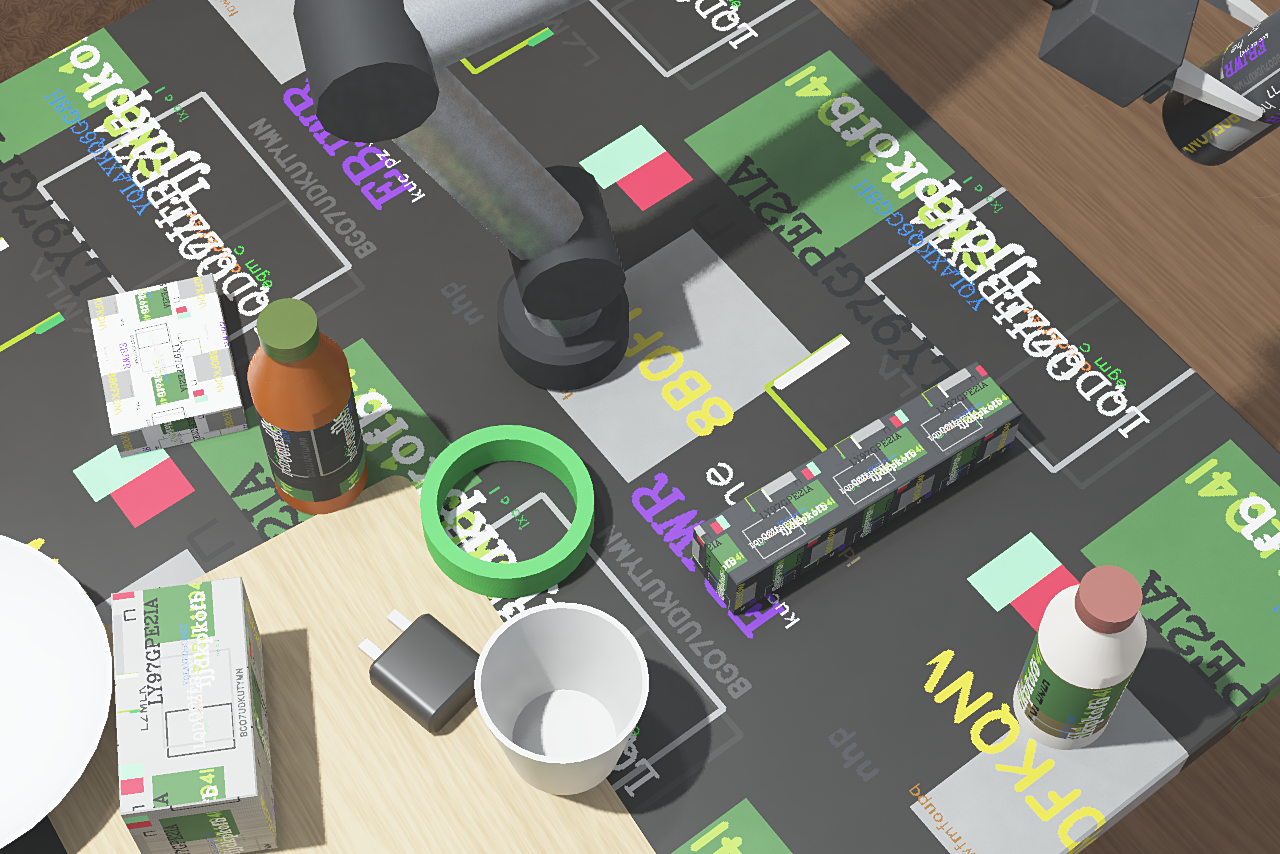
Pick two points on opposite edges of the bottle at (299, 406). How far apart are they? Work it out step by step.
Real span ≈ 5.0 cm
Opposite edges: (257, 415), (353, 396)
Span in pixels = sqrt((353 - 257)^2 + (415 - 396)^2) = 98 px
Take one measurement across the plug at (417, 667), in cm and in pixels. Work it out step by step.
Real span ≈ 4.7 cm
Opposite edges: (391, 699), (450, 630)
Span in pixels = sqrt((450 - 391)^2 + (699 - 630)^2) = 91 px
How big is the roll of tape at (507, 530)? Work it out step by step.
Real span ≈ 9.8 cm
Opposite edges: (507, 425), (507, 597)
Span in pixels = 597 - 425 = 172 px
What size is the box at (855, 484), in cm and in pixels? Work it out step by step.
Real span ≈ 19.5 cm
Opposite edges: (705, 576), (1005, 394)
Span in pixels = sqrt((1005 - 705)^2 + (576 - 394)^2) = 351 px
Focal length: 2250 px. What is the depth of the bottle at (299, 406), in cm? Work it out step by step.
Depth = focal length * real span / span in pixels = 2250 * 5.0 / 98 = 114.8 cm
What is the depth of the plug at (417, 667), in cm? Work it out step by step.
Depth = focal length * real span / span in pixels = 2250 * 4.7 / 91 = 116.2 cm
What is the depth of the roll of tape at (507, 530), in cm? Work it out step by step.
Depth = focal length * real span / span in pixels = 2250 * 9.8 / 172 = 128.2 cm
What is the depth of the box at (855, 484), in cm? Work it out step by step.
Depth = focal length * real span / span in pixels = 2250 * 19.5 / 351 = 125.0 cm
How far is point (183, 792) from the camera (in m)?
1.075
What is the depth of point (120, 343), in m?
1.258
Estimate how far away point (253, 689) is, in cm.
112.1
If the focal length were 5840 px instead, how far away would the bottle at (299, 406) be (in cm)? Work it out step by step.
Depth = focal length * real span / span in pixels = 5840 * 5.0 / 98 = 298.0 cm
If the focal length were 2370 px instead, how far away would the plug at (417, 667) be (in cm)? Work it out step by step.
Depth = focal length * real span / span in pixels = 2370 * 4.7 / 91 = 122.4 cm
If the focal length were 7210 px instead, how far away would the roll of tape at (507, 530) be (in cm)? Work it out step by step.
Depth = focal length * real span / span in pixels = 7210 * 9.8 / 172 = 410.8 cm
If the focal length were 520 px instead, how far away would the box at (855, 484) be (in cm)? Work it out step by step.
Depth = focal length * real span / span in pixels = 520 * 19.5 / 351 = 28.9 cm
